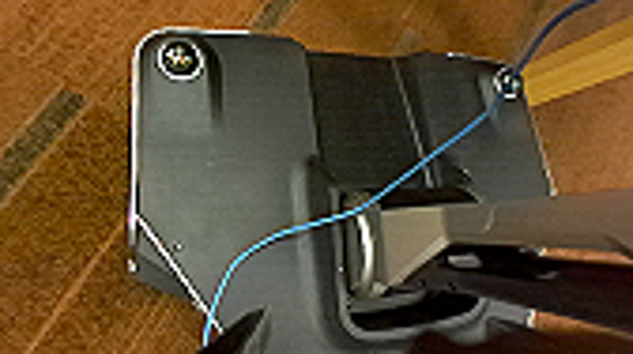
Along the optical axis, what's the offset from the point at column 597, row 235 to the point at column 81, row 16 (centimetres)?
47.1 centimetres more distance.
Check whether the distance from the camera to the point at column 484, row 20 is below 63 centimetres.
no
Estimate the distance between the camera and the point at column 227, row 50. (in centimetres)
Maybe 45.4 centimetres.
